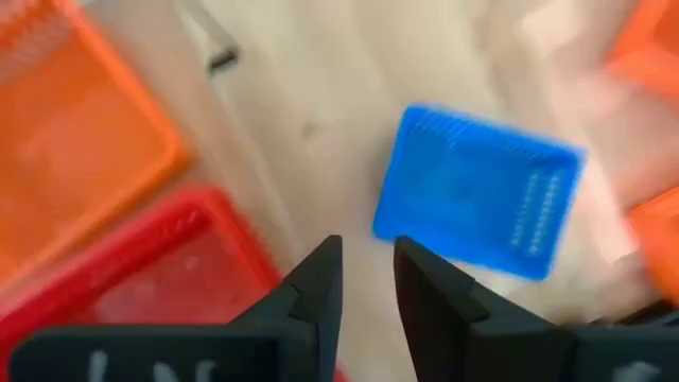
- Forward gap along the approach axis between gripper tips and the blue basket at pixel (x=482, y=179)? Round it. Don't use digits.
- twenty-two centimetres
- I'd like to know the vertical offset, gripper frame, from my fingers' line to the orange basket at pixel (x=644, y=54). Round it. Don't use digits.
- up six centimetres
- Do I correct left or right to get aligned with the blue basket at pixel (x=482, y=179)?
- right
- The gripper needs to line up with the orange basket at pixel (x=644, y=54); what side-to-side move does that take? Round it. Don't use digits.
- right twenty-seven centimetres
